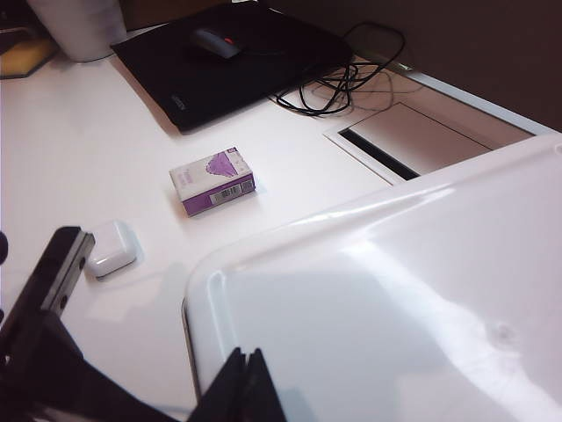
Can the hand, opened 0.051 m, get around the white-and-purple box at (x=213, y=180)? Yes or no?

no

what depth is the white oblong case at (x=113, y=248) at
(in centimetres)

The white oblong case at (x=113, y=248) sits about 36.0 cm away.

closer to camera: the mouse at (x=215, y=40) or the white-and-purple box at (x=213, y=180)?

The closer one is the white-and-purple box.

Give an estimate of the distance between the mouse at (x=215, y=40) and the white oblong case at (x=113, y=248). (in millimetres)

Around 386 mm.

